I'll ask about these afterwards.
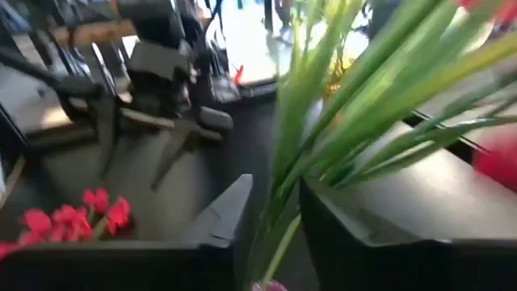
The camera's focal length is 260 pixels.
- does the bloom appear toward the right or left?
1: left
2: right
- 1
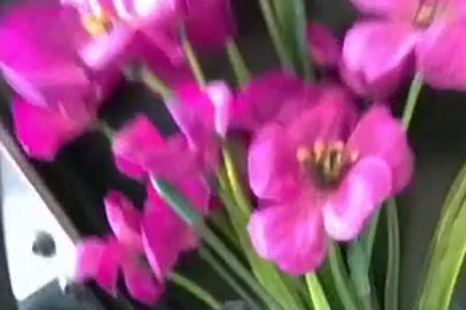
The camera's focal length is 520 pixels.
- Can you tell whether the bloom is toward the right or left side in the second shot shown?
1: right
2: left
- 1
